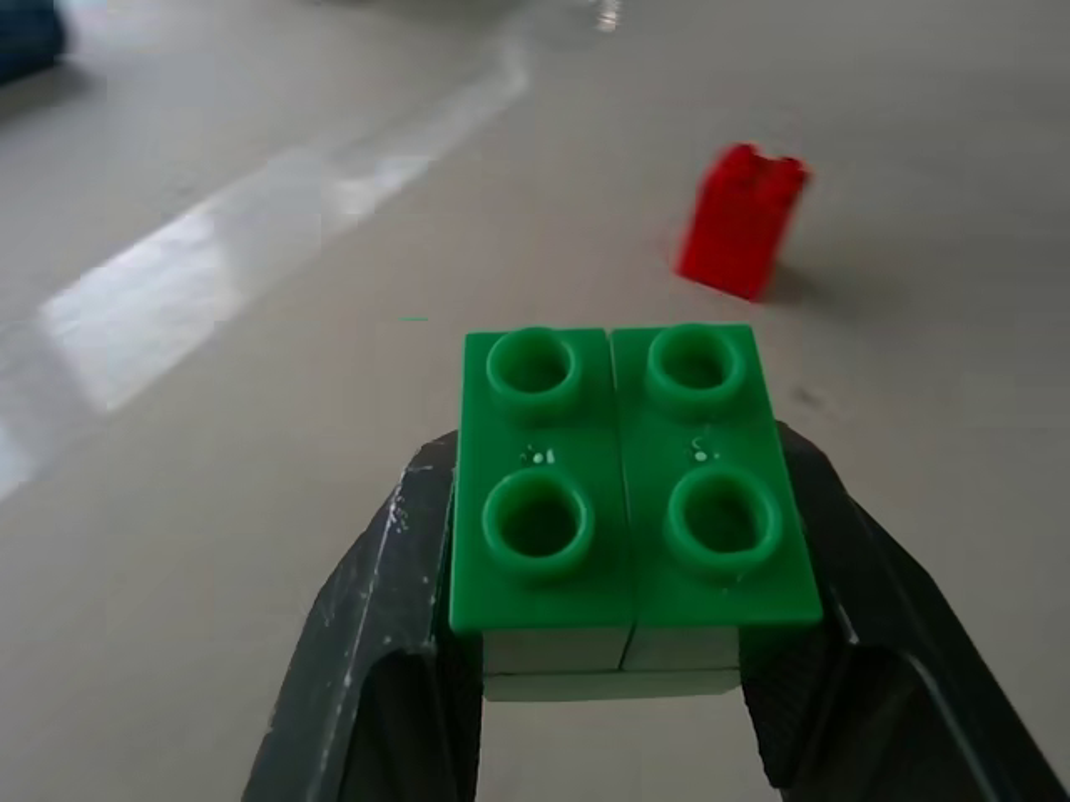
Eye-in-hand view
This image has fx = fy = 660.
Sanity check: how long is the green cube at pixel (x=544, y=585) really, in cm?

3.7 cm

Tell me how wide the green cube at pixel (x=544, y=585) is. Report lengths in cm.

1.7 cm

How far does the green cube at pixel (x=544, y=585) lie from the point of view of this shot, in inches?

2.4 in

